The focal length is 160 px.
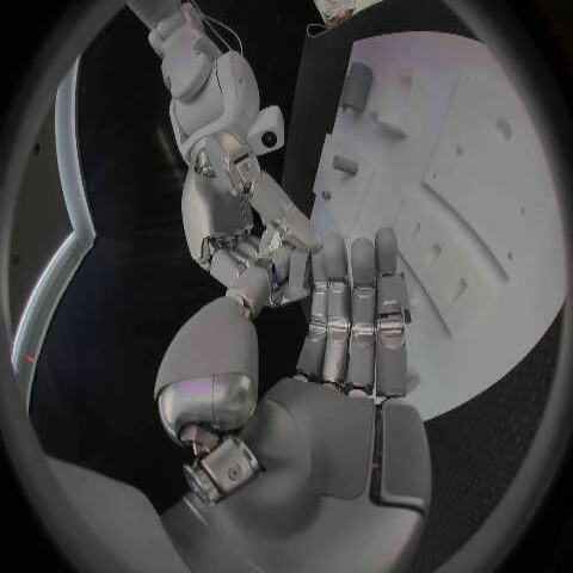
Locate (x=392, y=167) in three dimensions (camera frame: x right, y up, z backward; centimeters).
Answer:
(12.4, 11.6, -15.6)

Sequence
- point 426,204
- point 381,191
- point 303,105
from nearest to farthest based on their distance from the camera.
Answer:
point 426,204 → point 381,191 → point 303,105

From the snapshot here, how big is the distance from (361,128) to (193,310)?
868mm

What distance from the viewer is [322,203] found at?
330mm

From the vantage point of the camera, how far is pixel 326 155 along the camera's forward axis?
27.0cm

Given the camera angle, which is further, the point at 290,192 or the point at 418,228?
the point at 290,192

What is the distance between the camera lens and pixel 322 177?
29.1cm

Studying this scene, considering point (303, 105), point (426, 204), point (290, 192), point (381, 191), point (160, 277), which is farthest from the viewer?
point (160, 277)

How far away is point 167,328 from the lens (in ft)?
2.183

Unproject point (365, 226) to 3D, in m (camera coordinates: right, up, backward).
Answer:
(0.108, 0.069, -0.214)

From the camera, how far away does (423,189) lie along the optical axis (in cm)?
12.3

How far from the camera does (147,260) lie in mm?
870

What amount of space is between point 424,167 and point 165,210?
149.5cm

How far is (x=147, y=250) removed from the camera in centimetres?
92.3

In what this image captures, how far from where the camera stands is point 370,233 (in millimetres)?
207

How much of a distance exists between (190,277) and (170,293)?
141 millimetres

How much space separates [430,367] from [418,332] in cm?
3.4

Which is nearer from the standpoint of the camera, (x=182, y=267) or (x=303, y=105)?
(x=303, y=105)

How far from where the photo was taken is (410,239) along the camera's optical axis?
14.5 centimetres

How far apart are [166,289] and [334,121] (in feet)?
3.281

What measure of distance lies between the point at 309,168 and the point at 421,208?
1.059ft

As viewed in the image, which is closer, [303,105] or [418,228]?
[418,228]

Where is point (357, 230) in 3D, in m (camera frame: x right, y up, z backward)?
(0.103, 0.068, -0.233)
